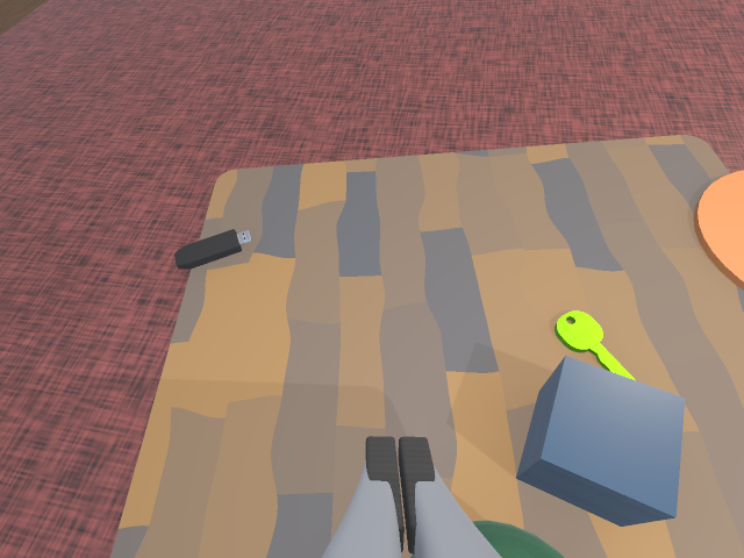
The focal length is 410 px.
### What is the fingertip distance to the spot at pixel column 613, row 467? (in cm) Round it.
7 centimeters

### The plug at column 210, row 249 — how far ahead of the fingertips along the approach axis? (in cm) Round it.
13 centimeters

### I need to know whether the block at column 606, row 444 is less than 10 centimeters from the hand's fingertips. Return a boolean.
true

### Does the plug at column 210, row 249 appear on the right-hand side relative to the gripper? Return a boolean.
false

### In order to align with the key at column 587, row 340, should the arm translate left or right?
right

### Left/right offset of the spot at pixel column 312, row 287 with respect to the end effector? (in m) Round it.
left by 0.04 meters

